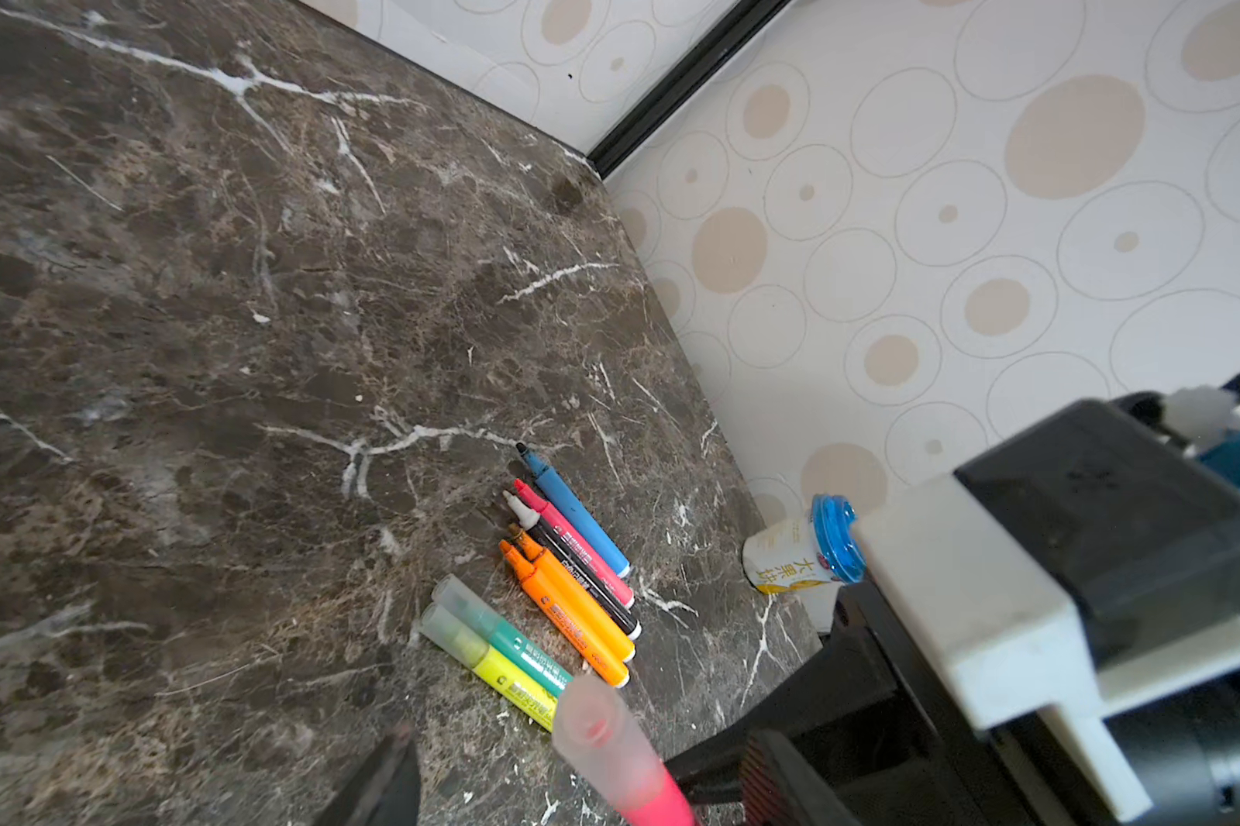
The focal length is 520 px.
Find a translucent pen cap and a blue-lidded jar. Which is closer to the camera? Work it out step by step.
Translucent pen cap: at (601, 741), depth ≈ 11.0 cm
Blue-lidded jar: at (802, 553), depth ≈ 53.5 cm
Depths: 11.0 < 53.5
Closer to the camera: translucent pen cap
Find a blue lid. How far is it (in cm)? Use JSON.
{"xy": [833, 514], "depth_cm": 53.0}
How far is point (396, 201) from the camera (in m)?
0.371
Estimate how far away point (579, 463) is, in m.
0.418
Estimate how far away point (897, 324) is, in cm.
63.5
